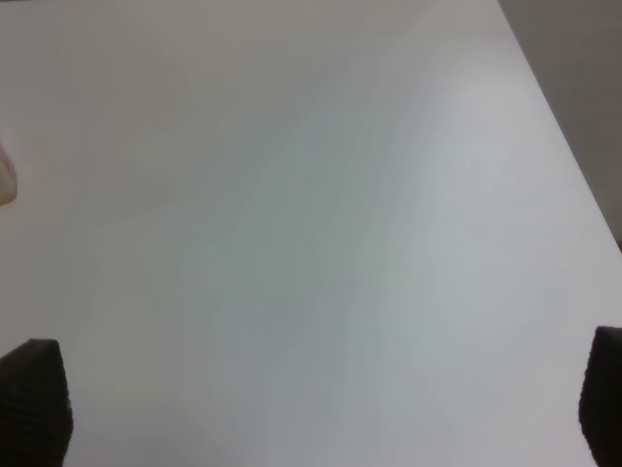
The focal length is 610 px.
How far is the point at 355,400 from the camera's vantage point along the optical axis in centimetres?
32.7

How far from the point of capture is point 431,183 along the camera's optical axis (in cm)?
42.8

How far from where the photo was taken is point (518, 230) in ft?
1.317

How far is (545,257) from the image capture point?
0.388 m

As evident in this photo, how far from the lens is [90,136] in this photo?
0.448 metres

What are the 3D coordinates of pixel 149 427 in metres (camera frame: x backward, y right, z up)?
(-0.317, -0.083, -0.100)

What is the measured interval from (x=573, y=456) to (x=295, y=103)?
30.7cm

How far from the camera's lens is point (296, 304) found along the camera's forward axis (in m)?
0.365

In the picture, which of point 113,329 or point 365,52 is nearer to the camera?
point 113,329

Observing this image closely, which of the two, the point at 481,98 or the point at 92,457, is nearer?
the point at 92,457

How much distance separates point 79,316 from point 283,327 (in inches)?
4.65

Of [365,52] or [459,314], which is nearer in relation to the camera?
[459,314]

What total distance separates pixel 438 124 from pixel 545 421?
0.765ft

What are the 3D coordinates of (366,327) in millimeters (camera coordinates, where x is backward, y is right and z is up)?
(-355, 32, -54)

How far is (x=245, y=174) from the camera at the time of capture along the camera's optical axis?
0.431 meters

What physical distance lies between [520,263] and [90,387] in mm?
262

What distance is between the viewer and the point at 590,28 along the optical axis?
3.225ft

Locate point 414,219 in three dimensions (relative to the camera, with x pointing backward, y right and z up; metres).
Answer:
(-0.408, 0.068, 0.009)

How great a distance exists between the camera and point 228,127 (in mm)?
461

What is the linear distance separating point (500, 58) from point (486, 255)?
211 mm

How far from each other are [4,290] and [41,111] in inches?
6.23
